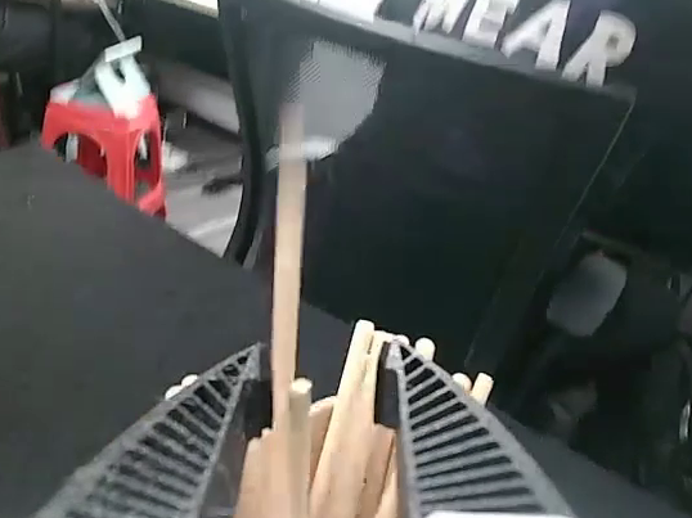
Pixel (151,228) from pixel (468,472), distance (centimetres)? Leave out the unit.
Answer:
45.1
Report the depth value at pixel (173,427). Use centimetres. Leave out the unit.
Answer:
9.7
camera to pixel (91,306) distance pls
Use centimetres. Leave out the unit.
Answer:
40.6
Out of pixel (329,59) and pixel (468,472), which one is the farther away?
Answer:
pixel (329,59)
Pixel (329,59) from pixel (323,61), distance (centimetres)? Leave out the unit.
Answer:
0.8
